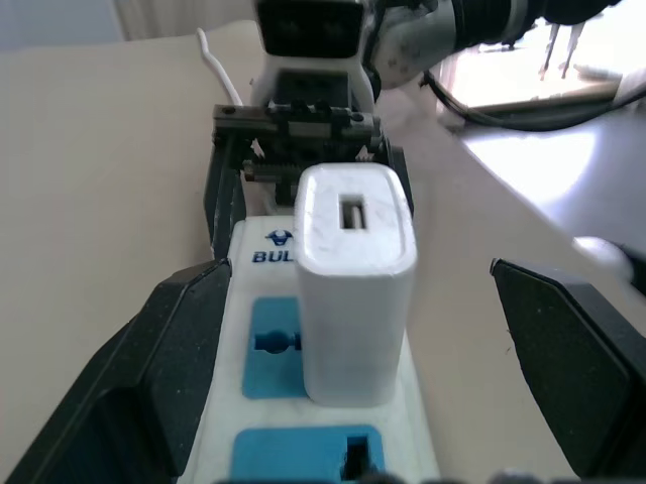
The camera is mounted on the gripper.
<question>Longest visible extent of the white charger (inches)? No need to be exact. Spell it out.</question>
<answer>three inches</answer>
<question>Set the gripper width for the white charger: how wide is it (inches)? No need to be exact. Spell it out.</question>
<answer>one inch</answer>
